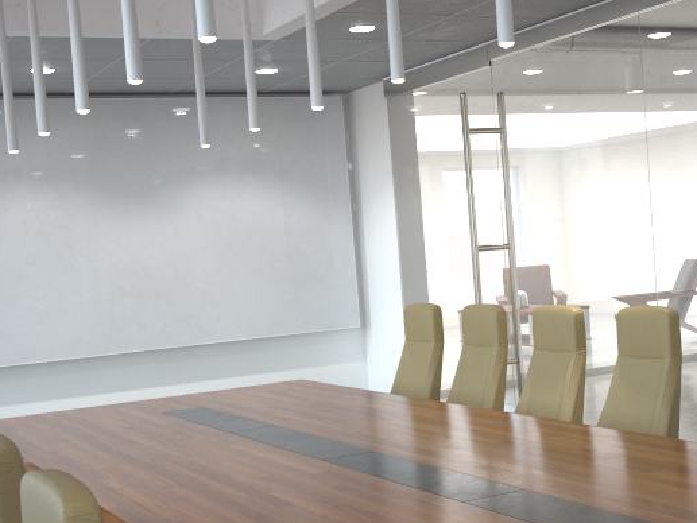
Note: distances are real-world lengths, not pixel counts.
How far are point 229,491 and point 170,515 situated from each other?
405mm

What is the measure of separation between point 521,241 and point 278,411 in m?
3.80

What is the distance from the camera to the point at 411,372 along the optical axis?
26.9 ft

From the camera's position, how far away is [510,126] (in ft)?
33.4

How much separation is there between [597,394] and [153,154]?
5.15 m

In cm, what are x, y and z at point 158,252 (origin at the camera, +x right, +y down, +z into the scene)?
(-187, -8, 1197)

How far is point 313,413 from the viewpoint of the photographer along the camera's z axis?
22.4ft

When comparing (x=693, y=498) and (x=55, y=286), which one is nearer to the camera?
(x=693, y=498)

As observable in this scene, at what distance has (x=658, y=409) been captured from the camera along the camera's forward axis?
5818mm

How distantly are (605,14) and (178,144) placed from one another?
4.87 m

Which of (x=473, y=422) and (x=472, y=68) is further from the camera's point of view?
(x=472, y=68)

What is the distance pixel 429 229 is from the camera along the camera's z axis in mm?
11586

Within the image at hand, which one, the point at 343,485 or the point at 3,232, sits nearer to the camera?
the point at 343,485

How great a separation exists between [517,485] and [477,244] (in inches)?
258

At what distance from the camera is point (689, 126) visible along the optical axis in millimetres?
8164

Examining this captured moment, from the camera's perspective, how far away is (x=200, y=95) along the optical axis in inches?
343

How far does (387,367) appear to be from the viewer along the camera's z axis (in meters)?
12.7

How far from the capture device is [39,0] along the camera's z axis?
859 cm

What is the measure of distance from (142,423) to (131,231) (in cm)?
511

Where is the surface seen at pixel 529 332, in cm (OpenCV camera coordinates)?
(155, 61, 1014)

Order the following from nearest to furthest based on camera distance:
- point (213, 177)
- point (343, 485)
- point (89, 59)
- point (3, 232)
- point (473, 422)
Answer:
point (343, 485), point (473, 422), point (89, 59), point (3, 232), point (213, 177)

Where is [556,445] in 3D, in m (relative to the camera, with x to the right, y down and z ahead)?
(0.90, 0.80, 5.11)

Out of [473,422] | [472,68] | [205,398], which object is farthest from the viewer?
[472,68]
